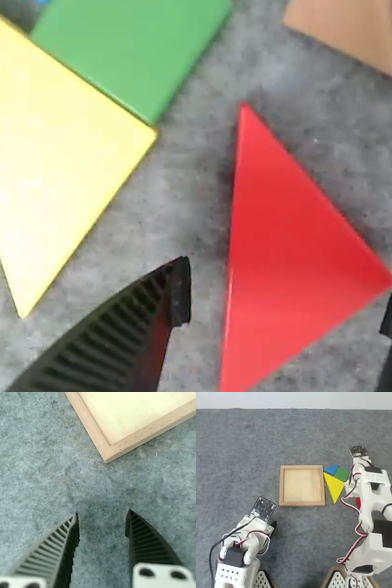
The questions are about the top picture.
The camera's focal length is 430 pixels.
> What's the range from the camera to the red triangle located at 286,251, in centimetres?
11.9 cm.
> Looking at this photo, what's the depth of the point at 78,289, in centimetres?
13.4 cm.
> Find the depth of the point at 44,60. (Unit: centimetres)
10.7 cm.
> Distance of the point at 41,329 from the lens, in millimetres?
138 mm.
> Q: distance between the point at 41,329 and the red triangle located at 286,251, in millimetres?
81 mm.
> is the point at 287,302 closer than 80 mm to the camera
No.
